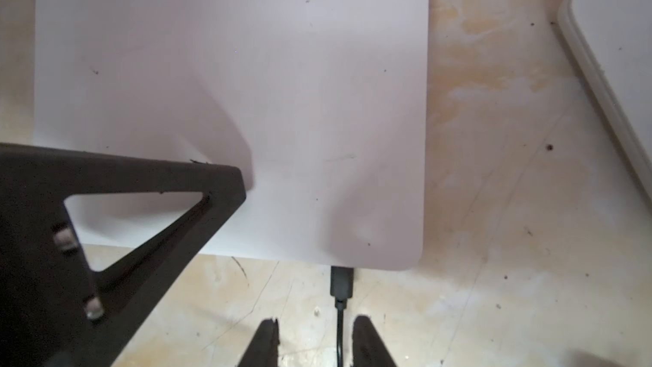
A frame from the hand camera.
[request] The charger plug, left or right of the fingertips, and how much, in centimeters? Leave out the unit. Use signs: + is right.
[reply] +1.4
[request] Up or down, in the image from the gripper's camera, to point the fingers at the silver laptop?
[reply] up
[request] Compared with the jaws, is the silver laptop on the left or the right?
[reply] left
